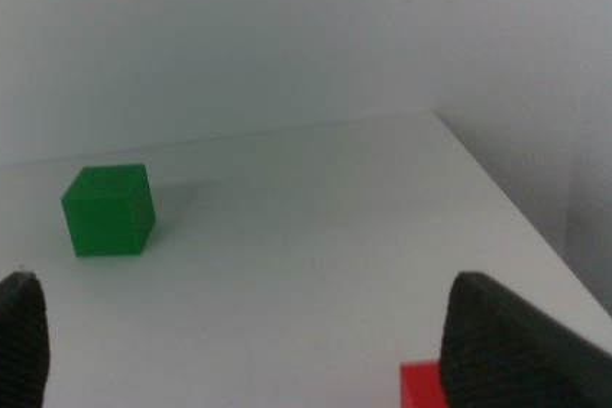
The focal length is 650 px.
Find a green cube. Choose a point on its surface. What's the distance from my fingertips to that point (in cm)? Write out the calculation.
Where the fingertips would meet: pixel (246, 320), depth ≈ 11.9 cm
Green cube: pixel (109, 207), depth ≈ 46.9 cm
Ahead = object depth - fingertip depth = 46.9 - 11.9 = 35.0 cm
Right of the fingertips ≈ -7.9 cm
Down from the fingertips ≈ 1.3 cm
Straight-line distance = √(ahead² + right² + down²) = √(35.0² + (-7.9)² + 1.3²) = 35.9 cm
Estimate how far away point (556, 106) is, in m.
0.656
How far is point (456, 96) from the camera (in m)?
0.650
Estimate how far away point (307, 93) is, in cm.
64.6
